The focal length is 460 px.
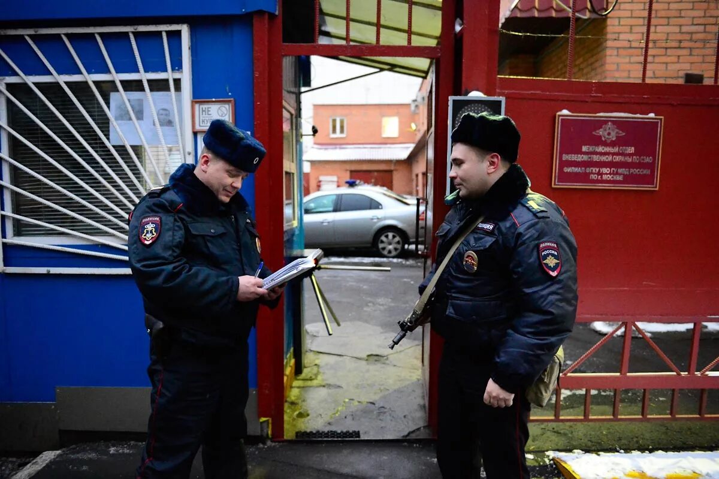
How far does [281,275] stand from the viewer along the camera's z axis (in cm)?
199

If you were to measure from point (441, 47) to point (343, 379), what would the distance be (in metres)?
2.76

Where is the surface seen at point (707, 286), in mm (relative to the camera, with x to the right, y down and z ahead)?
(2160, 290, 2854)

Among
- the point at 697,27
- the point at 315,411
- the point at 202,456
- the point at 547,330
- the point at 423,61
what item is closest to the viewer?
the point at 547,330

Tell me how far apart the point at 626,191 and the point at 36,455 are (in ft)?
13.5

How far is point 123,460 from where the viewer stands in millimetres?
2830

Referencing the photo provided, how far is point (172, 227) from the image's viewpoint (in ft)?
6.17

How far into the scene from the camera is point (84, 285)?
2.94 metres

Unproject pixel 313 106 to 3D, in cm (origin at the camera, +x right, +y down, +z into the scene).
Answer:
(-293, -838, 2900)

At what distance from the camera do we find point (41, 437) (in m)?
3.02

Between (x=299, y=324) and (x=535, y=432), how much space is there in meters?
1.96

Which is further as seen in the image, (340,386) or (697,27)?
(697,27)

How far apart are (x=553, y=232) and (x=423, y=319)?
0.74 m

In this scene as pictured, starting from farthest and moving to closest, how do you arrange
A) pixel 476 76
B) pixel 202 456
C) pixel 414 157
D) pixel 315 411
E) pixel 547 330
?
pixel 414 157 → pixel 315 411 → pixel 476 76 → pixel 202 456 → pixel 547 330

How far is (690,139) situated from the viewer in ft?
9.07

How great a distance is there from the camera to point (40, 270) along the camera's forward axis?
2.93m

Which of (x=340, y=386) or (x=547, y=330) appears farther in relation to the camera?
(x=340, y=386)

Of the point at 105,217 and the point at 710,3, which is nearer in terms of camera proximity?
the point at 105,217

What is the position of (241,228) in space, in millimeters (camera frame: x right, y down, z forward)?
(-548, -50, 2141)

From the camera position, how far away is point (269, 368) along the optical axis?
295 centimetres

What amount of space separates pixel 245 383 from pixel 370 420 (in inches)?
54.6

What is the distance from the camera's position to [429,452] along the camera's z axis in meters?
2.93

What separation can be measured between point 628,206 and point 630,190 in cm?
10
